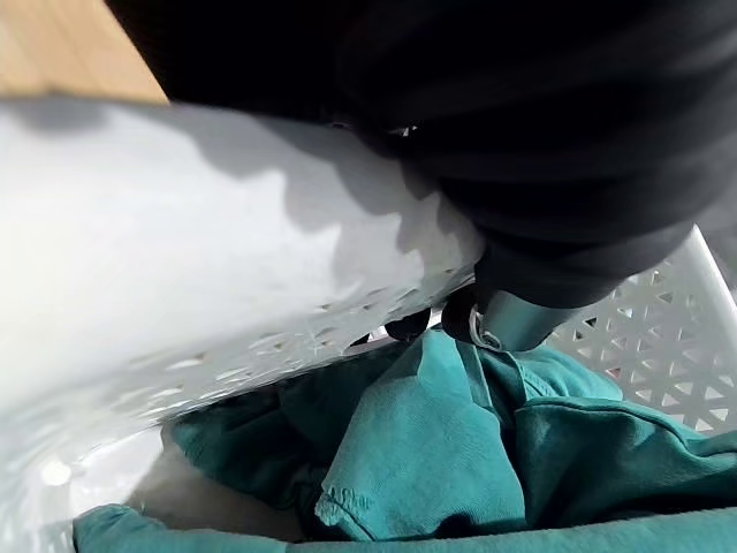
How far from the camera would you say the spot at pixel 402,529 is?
3.5 in from the camera.

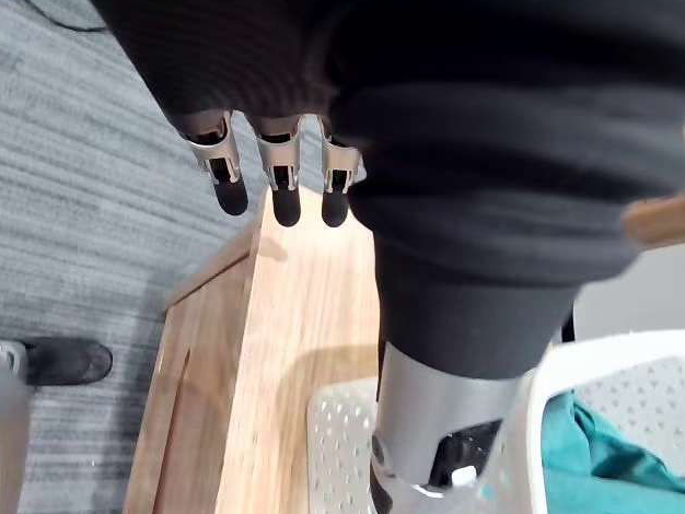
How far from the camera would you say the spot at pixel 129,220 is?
22.3 in from the camera.

